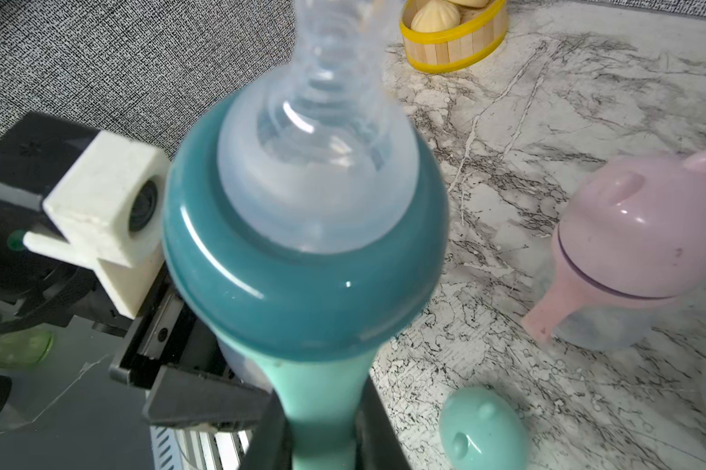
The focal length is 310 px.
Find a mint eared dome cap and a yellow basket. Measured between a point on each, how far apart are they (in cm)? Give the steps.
Mint eared dome cap: at (482, 438), depth ≈ 23.6 cm
Yellow basket: at (449, 53), depth ≈ 49.0 cm
Difference in the image plane ≈ 40.7 cm
Depth difference = 49.0 - 23.6 = 25.4 cm
Straight-line distance = √(difference in the image plane² + depth difference²) = √(40.7² + 25.4²) = 48.0 cm
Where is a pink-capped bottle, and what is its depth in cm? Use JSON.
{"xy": [641, 237], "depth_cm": 14.9}
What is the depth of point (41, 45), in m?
0.481
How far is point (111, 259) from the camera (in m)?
0.099
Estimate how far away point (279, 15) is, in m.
0.638
